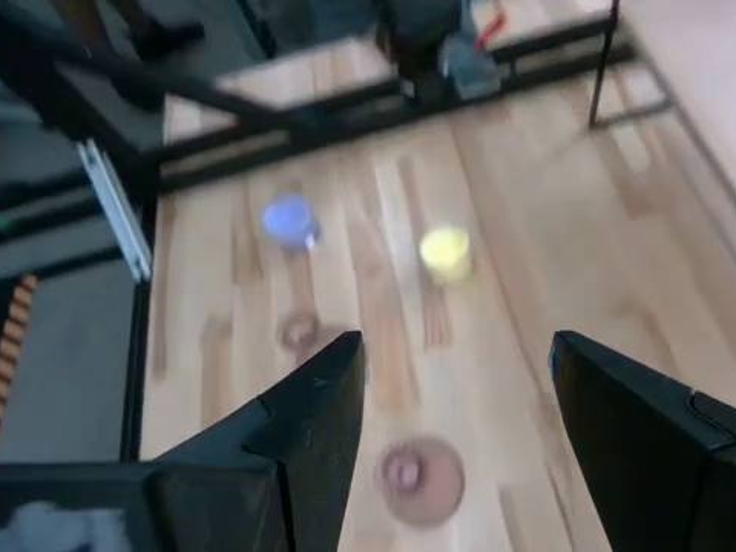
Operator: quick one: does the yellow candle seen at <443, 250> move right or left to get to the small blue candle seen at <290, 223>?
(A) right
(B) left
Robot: (B)
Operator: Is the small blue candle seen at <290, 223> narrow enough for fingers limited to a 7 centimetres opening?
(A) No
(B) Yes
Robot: (B)
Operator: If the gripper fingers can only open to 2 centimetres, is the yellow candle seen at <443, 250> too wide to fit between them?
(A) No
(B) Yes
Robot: (B)
